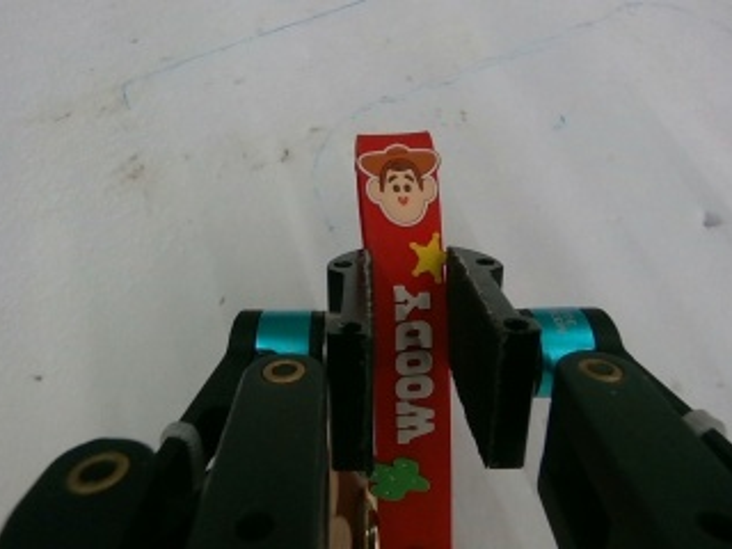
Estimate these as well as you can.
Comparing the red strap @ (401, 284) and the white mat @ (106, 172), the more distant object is the white mat.
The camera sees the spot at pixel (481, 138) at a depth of 18 centimetres.
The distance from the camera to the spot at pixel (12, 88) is 19 centimetres.
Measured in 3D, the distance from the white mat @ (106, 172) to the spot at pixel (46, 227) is 3 centimetres.
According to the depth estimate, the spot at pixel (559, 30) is 20 centimetres from the camera.
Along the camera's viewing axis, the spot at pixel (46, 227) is 17 centimetres out.
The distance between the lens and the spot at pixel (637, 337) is 14 centimetres.
